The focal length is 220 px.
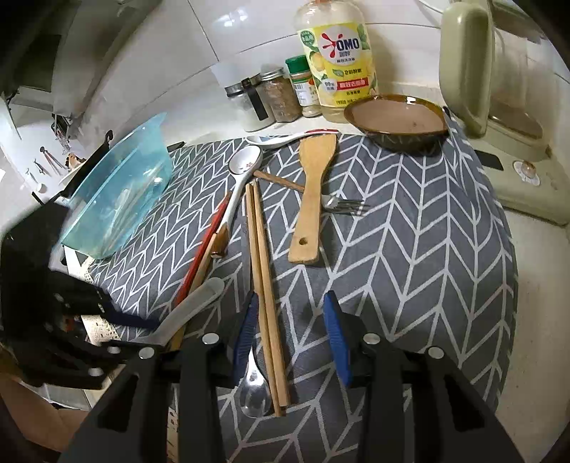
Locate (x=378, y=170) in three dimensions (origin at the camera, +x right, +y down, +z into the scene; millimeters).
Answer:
(93, -77, 210)

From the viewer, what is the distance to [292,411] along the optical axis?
0.112m

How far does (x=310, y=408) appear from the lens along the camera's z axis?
0.110 metres

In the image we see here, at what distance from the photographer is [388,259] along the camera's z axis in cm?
15.4

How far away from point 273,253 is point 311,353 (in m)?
0.091

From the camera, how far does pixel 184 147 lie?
1.355ft

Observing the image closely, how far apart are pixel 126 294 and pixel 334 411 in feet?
0.905

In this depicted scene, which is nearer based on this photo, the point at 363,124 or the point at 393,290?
the point at 393,290

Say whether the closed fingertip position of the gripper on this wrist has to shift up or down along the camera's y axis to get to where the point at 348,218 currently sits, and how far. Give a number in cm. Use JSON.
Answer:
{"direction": "up", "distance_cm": 5.8}

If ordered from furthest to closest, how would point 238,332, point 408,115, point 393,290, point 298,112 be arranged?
point 298,112 > point 408,115 > point 393,290 > point 238,332

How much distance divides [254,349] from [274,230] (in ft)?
0.353

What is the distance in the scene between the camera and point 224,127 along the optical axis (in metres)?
0.443

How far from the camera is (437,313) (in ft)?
0.388

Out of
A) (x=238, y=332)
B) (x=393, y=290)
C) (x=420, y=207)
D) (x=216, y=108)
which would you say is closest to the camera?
(x=238, y=332)

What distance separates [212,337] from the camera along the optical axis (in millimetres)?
78

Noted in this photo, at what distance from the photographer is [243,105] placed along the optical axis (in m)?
0.325

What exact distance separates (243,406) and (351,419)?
0.246ft

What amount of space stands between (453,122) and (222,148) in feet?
1.150

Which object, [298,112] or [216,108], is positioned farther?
[216,108]

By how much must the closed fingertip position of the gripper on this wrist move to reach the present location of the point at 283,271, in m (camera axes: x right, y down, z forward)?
(-0.007, -0.013, 0.048)

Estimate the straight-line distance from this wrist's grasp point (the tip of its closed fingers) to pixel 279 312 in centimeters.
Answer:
3.4

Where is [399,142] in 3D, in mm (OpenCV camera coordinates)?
(117, -107, 196)

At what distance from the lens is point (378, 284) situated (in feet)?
0.477

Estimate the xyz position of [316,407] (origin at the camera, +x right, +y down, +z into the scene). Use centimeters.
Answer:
(1.7, 10.6, 11.0)

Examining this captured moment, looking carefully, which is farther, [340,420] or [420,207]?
[420,207]

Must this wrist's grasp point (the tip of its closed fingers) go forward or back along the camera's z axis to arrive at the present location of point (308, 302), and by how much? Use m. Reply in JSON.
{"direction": "forward", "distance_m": 0.026}

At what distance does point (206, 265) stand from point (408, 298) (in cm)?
17.9
